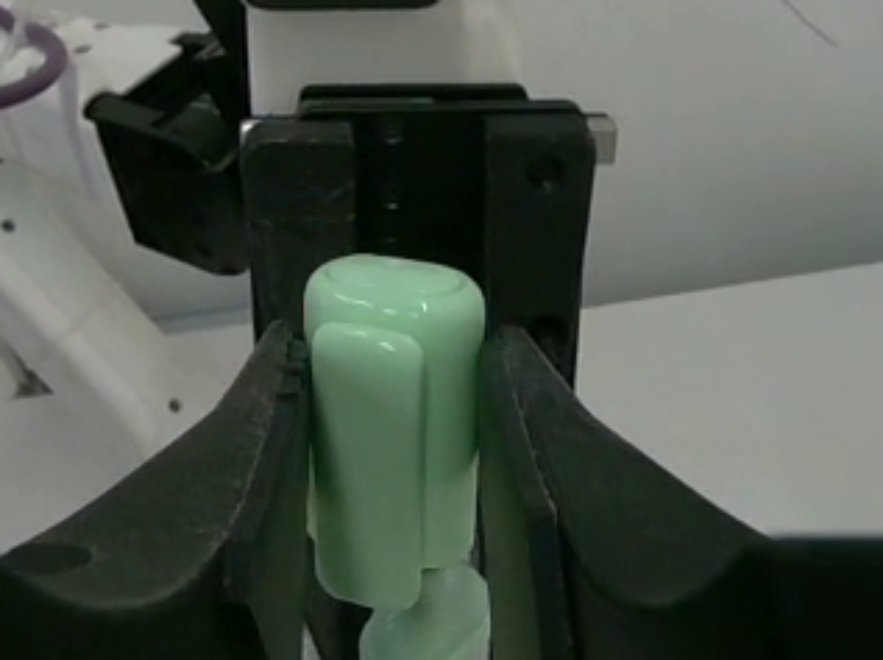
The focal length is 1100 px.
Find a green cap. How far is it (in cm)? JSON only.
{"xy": [391, 321], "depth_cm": 12.9}
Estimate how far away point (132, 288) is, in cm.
97.0
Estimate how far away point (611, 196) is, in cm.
89.2
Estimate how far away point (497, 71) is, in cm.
23.4
